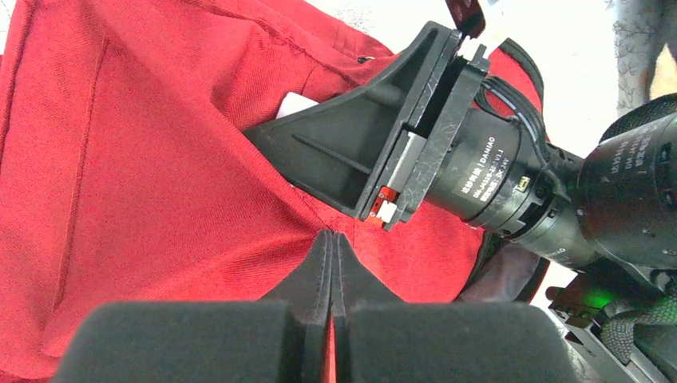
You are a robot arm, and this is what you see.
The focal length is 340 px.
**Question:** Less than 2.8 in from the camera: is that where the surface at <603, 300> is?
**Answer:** no

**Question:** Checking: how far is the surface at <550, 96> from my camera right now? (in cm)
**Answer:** 41.5 cm, roughly.

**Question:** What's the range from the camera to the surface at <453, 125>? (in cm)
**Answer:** That's 15.1 cm.

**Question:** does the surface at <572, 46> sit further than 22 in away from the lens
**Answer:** no

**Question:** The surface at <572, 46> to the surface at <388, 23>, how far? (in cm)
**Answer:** I get 24.0 cm.

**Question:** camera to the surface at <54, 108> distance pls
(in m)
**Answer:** 0.151 m from the camera.

